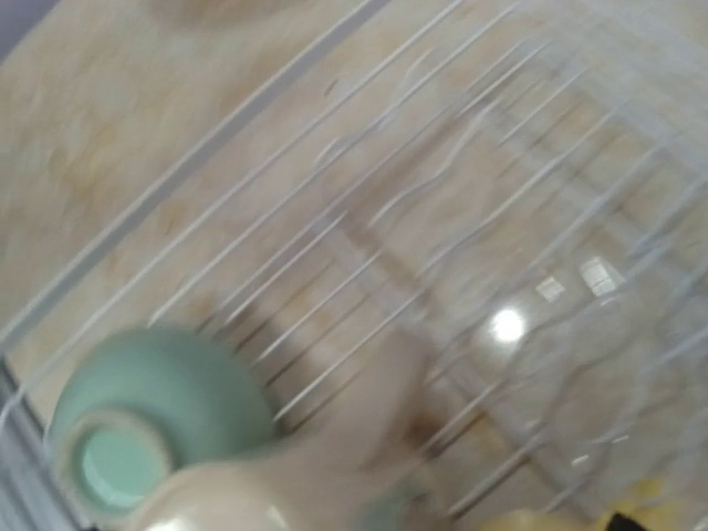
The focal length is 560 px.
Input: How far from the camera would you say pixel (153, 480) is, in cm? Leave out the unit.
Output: 21.6
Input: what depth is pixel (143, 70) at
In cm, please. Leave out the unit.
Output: 43.0
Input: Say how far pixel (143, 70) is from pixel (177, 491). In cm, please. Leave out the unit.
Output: 38.6
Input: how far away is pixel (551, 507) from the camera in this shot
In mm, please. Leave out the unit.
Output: 253
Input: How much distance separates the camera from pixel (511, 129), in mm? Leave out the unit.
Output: 325
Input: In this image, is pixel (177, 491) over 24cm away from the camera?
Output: no
